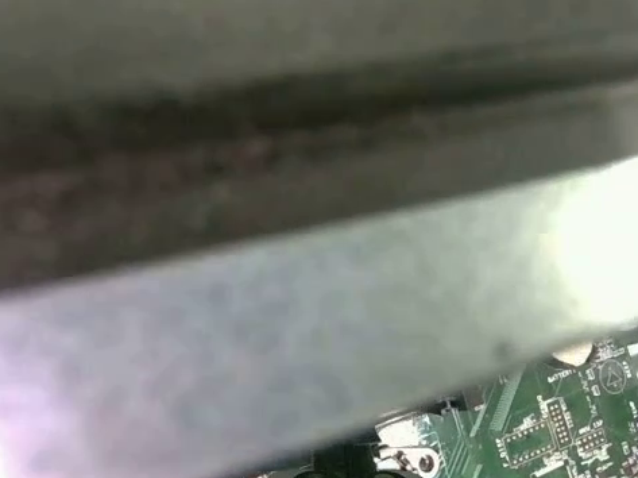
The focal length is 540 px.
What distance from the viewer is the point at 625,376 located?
20.5 cm

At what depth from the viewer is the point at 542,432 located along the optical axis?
0.189 meters

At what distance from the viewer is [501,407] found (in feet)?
0.610

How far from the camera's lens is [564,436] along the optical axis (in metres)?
0.192

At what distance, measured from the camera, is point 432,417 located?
17.4cm

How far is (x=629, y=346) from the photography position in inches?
9.04

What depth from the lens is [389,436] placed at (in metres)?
0.170
